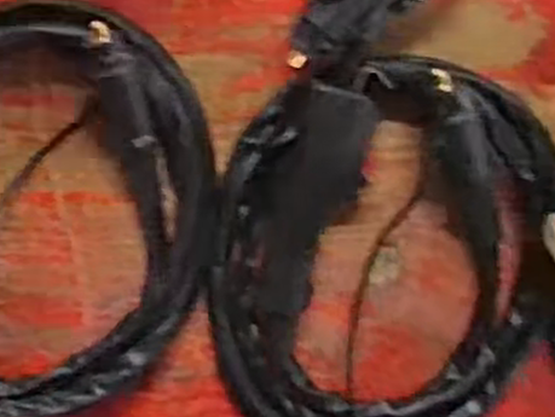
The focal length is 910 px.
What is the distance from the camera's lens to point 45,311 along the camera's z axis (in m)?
0.629

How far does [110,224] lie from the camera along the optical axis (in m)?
0.629

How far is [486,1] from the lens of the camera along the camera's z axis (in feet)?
2.026

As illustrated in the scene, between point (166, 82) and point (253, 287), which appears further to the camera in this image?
point (253, 287)

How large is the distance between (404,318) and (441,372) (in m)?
0.044

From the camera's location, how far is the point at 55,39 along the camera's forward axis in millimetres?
589

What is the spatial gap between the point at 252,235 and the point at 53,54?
18.2cm

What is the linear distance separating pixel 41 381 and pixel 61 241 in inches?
3.72

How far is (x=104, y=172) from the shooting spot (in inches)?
24.46

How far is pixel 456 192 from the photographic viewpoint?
24.74 inches

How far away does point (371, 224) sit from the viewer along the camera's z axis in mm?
624

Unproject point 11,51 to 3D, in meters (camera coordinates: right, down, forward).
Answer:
(-0.177, -0.104, 0.584)

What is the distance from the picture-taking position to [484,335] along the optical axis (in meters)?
0.659

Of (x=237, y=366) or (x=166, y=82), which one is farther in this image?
(x=237, y=366)

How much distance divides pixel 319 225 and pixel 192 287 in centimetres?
9.6

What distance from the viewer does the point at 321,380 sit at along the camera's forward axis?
648 millimetres

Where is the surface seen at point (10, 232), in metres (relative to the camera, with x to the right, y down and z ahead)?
(-0.185, 0.017, 0.616)

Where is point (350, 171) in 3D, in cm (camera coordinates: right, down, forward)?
(4.7, -2.5, 60.9)

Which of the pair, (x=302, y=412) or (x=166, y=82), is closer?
(x=166, y=82)

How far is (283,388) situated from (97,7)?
290 mm

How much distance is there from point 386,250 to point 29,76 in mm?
278
